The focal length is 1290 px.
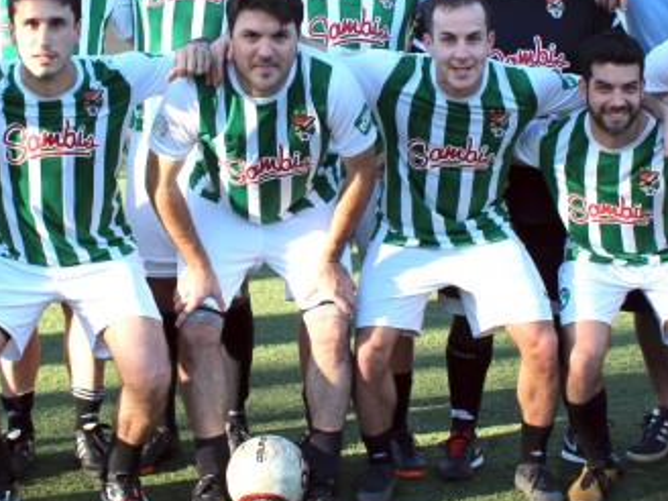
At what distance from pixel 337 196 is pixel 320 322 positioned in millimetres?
515

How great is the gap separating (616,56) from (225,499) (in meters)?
1.90

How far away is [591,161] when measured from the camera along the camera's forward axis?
14.2 feet

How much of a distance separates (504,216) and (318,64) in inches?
33.5

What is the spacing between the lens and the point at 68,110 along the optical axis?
4.24 m

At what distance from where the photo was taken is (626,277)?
4334 mm

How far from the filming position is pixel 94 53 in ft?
16.7

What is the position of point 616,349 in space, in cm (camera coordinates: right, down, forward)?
(135, 47, 620)

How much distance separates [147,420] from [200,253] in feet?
1.87

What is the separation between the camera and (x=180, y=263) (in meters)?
4.65

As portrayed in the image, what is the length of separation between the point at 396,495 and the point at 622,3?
1.95 meters

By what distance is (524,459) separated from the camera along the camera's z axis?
172 inches

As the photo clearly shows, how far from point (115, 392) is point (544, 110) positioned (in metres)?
2.45

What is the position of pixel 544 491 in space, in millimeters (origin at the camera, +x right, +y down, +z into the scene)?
(685, 779, 4236)

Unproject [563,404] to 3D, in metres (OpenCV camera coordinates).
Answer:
(0.93, 0.62, 5.29)

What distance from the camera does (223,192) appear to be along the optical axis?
14.8 ft

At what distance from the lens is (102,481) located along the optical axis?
456 centimetres

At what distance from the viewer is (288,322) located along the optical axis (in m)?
6.82
